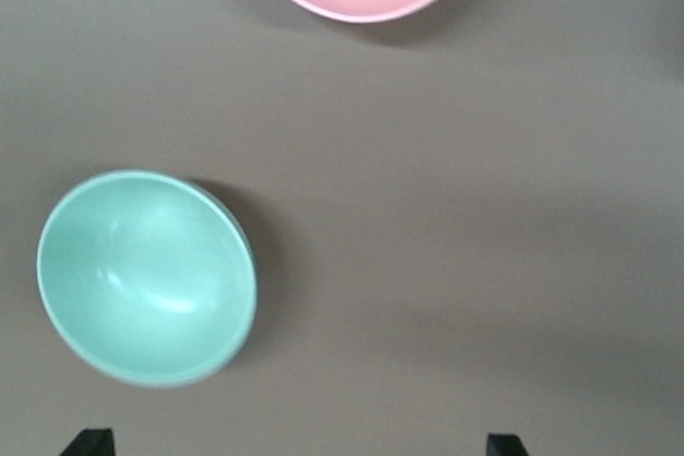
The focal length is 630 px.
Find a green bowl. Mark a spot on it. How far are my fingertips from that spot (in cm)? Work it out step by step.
Where the fingertips would meet: at (306, 447), depth ≈ 16.4 cm
Green bowl: at (145, 276), depth ≈ 43.1 cm
Ahead = object depth - fingertip depth = 43.1 - 16.4 = 26.7 cm
Right of the fingertips ≈ -12.7 cm
Down from the fingertips ≈ -2.0 cm
Straight-line distance = √(ahead² + right² + down²) = √(26.7² + (-12.7)² + (-2.0)²) = 29.6 cm
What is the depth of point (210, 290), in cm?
42.8
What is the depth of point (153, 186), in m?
0.391
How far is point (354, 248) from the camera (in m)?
0.418
